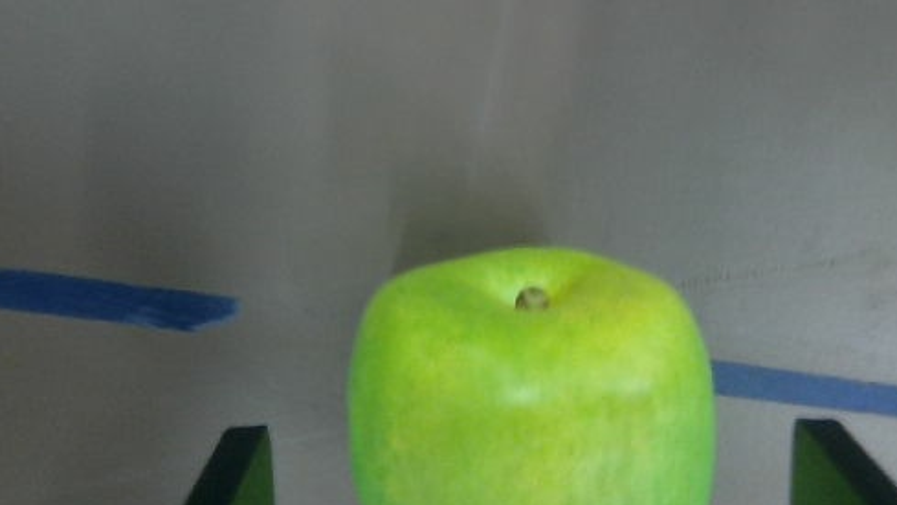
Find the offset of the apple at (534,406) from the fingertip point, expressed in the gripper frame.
right: 0.2 centimetres, up: 0.7 centimetres, forward: 0.0 centimetres
